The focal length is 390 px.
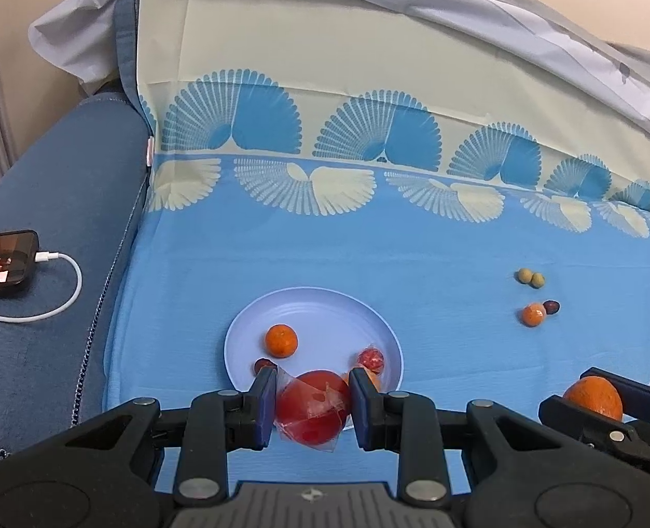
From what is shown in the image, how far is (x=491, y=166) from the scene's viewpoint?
2.709 ft

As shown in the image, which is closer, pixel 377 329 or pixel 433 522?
pixel 433 522

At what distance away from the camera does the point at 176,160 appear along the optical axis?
66.8 centimetres

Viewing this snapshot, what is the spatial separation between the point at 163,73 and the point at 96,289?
1.418ft

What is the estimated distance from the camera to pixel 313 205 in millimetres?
678

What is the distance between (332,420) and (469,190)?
2.533 ft

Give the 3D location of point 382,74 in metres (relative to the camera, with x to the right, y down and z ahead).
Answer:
(0.112, -0.370, 0.683)

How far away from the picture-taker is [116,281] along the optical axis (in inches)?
17.79

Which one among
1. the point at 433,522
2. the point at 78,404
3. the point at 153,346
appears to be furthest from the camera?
the point at 153,346

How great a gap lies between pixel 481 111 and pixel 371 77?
0.864ft

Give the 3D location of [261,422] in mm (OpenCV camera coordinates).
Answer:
(-17, 44, 99)

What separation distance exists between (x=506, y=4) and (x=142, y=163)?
2.651ft

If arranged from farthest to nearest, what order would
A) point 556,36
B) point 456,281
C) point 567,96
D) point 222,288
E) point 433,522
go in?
1. point 567,96
2. point 556,36
3. point 456,281
4. point 222,288
5. point 433,522

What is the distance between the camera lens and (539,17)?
0.647 m

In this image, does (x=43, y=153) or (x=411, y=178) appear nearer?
(x=43, y=153)

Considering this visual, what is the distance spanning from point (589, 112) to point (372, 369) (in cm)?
89.7

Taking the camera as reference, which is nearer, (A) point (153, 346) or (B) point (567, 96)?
(A) point (153, 346)

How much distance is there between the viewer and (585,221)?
804 mm

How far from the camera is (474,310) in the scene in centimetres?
53.6

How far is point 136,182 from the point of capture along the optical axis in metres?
0.567

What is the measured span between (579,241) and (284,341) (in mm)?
709

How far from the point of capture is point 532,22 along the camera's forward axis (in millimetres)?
645

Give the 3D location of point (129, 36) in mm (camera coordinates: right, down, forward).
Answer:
(-354, -424, 553)
